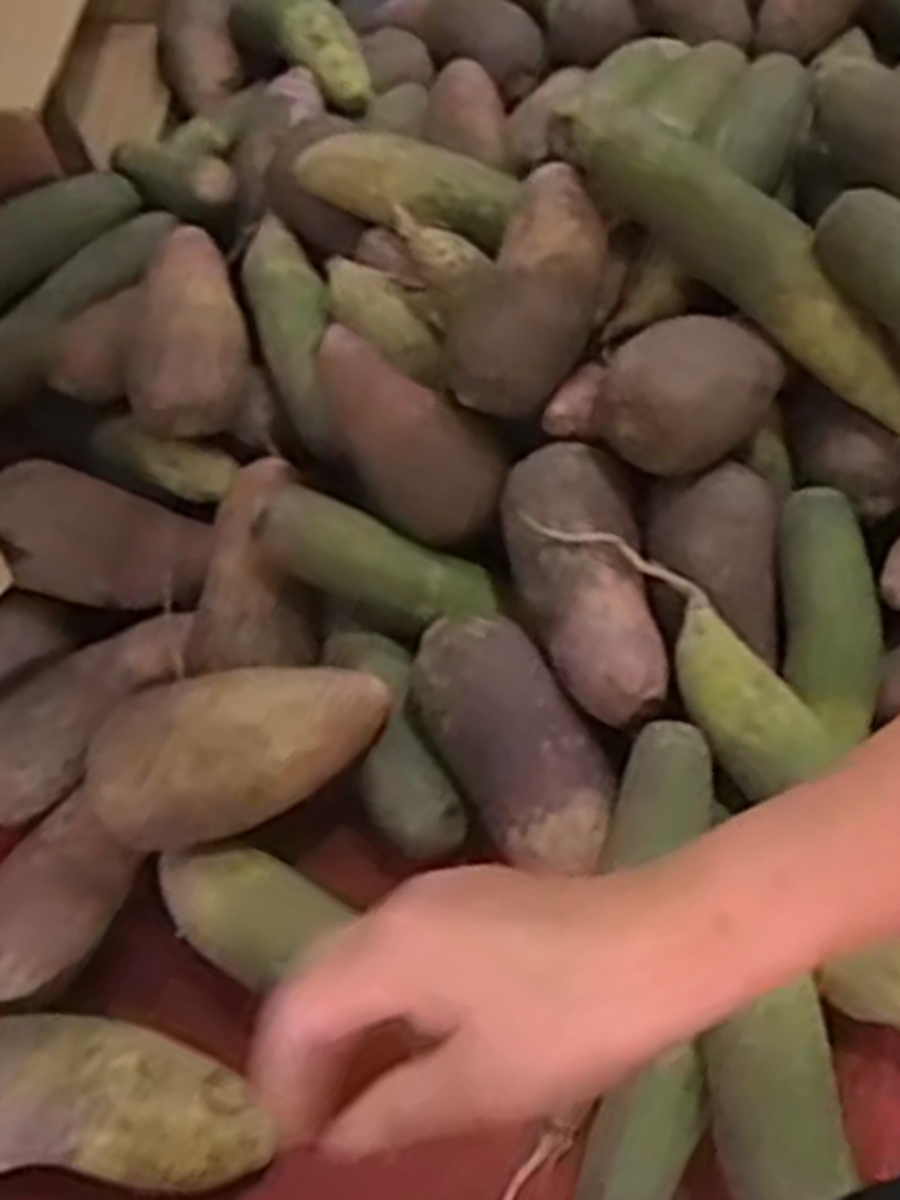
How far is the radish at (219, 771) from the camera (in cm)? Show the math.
Endpoints: (82, 783), (391, 700)
Real span ≈ 16.9 cm
Apparent span = sqrt((391 - 82)^2 + (783 - 700)^2) = 320 px
Focal length ≈ 1340 px
Distance from the camera = focal length * real span / apparent span = 1340 * 16.9 / 320 = 70.8 cm
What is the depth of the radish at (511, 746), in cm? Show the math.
Endpoints: (437, 619), (595, 869)
Real span ≈ 16.5 cm
Apparent span = sqrt((595 - 437)^2 + (869 - 619)^2) = 296 px
Distance from the camera = focal length * real span / apparent span = 1340 * 16.5 / 296 = 74.7 cm
